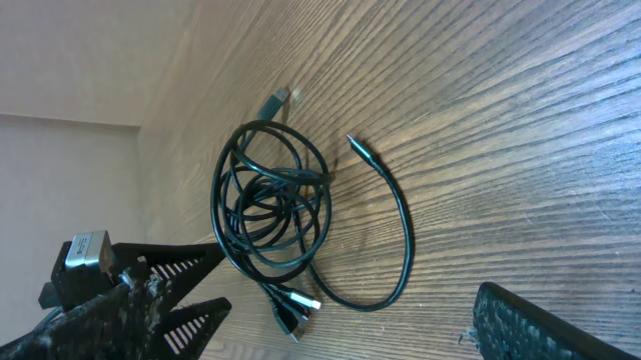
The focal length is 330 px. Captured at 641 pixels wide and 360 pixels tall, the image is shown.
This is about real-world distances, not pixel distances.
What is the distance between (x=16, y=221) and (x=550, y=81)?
99.6 cm

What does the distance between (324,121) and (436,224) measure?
0.133 metres

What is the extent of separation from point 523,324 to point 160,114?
30.64 inches

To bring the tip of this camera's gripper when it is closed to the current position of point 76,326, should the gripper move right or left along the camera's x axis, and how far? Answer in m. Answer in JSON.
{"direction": "left", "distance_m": 0.049}

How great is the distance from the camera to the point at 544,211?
16.0 cm

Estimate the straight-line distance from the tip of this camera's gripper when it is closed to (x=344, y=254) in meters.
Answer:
0.182

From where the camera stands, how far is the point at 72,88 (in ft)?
2.265

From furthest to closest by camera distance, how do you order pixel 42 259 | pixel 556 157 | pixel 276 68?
pixel 42 259, pixel 276 68, pixel 556 157

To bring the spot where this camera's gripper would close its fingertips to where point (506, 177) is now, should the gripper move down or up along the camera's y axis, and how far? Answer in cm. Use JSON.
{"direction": "up", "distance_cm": 3.5}

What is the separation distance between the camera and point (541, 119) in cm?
16.0

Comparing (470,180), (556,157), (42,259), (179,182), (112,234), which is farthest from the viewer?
(112,234)

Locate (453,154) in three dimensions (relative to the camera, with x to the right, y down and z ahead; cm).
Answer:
(8.2, -1.4, 19.6)

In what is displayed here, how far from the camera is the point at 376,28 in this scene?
23.9cm

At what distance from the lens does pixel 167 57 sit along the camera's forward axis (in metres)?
0.661

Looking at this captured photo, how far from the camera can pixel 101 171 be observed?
2.841ft

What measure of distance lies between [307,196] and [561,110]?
198 mm

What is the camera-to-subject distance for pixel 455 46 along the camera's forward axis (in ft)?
0.632

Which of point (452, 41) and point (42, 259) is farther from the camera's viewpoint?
point (42, 259)

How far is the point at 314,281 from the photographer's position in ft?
0.998

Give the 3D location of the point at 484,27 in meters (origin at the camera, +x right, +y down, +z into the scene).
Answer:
(0.092, -0.084, 0.179)

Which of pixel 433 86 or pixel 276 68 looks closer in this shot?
pixel 433 86

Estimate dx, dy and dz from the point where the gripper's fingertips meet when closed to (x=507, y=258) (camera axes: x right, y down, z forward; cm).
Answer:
(10.2, 0.8, 7.9)

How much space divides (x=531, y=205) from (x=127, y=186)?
3.161ft

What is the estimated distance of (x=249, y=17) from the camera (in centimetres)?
38.8

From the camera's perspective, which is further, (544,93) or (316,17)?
(316,17)

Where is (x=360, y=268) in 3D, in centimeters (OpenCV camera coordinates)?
(3.4, 7.2, 25.9)

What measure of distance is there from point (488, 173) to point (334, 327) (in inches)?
7.44
